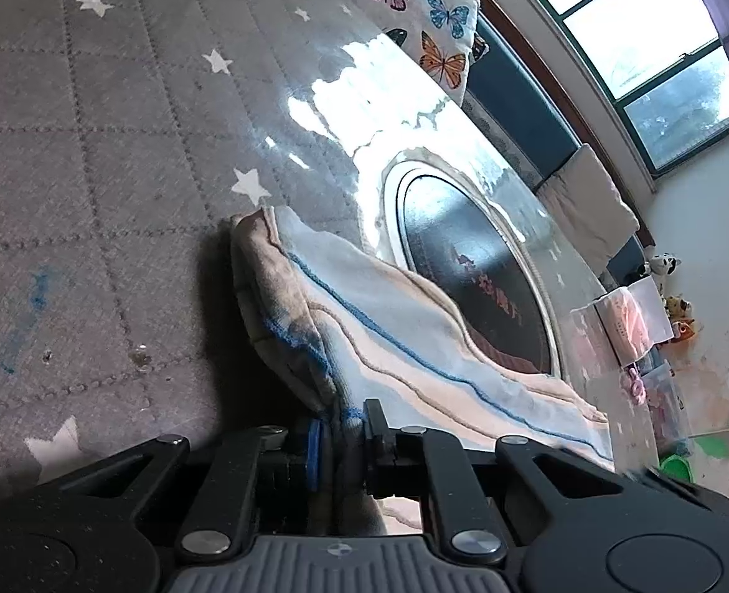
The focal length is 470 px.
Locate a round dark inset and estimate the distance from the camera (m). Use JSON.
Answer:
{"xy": [475, 271], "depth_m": 0.392}

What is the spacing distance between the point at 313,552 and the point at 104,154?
0.586 feet

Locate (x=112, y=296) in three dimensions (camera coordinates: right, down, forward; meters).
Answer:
(-0.090, 0.000, 0.149)

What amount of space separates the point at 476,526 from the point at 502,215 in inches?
19.26

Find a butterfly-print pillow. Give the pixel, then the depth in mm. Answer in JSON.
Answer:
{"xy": [413, 16], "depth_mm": 1344}

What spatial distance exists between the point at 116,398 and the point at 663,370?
2.304 m

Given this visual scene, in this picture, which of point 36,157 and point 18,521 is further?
point 36,157

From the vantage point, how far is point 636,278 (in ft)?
7.479

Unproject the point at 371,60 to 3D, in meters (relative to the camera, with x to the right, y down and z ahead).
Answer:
(0.011, -0.254, 0.453)

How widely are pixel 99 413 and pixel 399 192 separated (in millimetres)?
276

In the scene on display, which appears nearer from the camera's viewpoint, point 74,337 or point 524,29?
point 74,337

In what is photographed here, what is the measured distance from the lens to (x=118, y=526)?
0.059 metres

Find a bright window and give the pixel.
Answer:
(650, 16)

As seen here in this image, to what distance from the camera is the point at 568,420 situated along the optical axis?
0.358 metres

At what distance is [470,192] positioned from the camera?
476 millimetres

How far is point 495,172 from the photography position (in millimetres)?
581

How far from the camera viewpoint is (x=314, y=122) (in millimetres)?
303

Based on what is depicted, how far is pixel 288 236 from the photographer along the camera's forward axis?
197 mm

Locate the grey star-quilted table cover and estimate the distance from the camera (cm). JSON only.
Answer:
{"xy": [27, 141], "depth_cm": 14.2}

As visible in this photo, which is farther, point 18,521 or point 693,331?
point 693,331

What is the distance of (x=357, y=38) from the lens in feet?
1.501
